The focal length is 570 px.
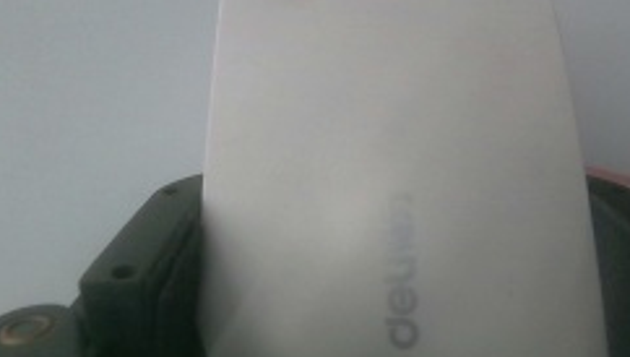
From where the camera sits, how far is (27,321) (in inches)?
2.72

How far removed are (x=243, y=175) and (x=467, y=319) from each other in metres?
0.041

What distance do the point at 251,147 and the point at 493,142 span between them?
39 mm

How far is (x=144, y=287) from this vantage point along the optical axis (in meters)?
0.069

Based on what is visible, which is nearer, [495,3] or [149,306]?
[149,306]

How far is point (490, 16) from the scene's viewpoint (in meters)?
0.095

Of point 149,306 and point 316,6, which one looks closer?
point 149,306

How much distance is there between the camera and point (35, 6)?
13.7 cm

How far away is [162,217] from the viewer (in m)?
0.086

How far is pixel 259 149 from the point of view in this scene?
9.1 cm

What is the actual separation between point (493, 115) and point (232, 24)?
0.152ft

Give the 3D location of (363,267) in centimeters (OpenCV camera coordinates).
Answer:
(0.7, 1.3, 8.5)

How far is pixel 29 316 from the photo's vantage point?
0.070 meters

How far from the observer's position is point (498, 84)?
0.302 feet

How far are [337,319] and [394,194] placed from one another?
0.82 inches

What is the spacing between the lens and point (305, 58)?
0.311ft

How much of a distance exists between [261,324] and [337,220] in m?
0.019

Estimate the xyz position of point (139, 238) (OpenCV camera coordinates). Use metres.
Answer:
(-0.024, 0.008, 0.080)

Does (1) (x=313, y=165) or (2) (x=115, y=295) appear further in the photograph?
(1) (x=313, y=165)

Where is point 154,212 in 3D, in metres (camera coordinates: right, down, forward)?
(-0.024, 0.005, 0.088)

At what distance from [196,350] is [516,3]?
0.252ft
